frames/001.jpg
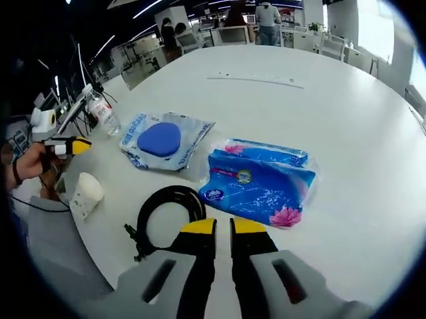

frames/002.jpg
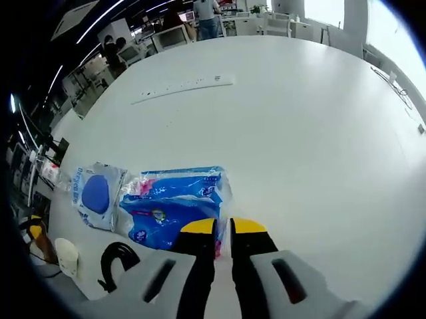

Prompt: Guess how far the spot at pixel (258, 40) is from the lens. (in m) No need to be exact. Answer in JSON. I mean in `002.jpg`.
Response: {"result_m": 0.47}

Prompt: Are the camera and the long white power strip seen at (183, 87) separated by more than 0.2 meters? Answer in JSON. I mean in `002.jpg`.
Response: {"result": true}

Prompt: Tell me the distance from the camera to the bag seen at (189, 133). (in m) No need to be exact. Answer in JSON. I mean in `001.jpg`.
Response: {"result_m": 0.24}

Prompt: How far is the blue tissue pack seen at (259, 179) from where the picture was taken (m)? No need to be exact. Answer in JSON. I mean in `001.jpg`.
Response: {"result_m": 0.17}

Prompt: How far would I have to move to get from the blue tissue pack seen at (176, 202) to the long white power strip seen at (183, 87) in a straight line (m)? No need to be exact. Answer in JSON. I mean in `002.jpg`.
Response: {"result_m": 0.28}

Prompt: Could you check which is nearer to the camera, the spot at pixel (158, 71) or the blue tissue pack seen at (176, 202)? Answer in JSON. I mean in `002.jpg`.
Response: {"result": "blue tissue pack seen at (176, 202)"}

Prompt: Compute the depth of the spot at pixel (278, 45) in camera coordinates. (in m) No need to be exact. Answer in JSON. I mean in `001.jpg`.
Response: {"result_m": 1.84}

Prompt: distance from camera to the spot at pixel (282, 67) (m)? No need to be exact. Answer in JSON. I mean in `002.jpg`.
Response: {"result_m": 0.30}

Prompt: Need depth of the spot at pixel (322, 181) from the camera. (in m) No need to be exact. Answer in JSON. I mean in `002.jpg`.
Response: {"result_m": 0.14}

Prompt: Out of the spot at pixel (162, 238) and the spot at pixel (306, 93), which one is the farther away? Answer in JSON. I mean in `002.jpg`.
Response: {"result": "spot at pixel (306, 93)"}

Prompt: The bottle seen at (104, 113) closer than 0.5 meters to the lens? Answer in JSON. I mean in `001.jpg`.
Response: {"result": true}

